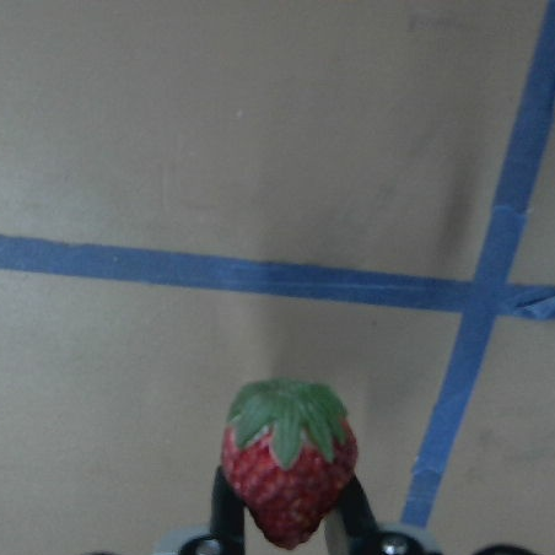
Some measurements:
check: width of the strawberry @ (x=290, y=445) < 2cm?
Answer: No.
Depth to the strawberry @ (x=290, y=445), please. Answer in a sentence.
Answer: The range from the camera to the strawberry @ (x=290, y=445) is 13cm.
